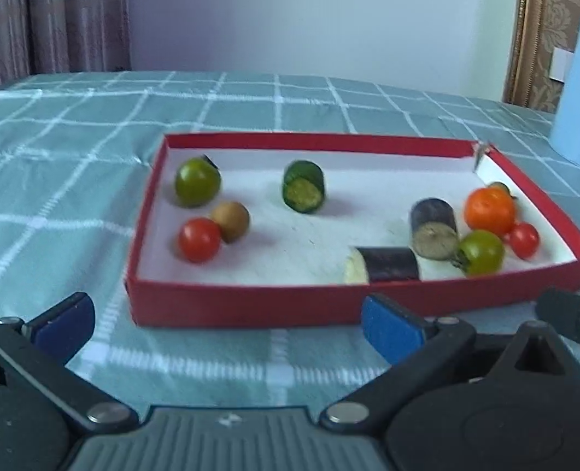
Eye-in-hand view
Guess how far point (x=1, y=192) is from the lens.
28.5 cm.

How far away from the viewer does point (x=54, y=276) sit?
About 21.8 cm.

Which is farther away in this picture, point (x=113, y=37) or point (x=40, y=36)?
I think point (x=113, y=37).

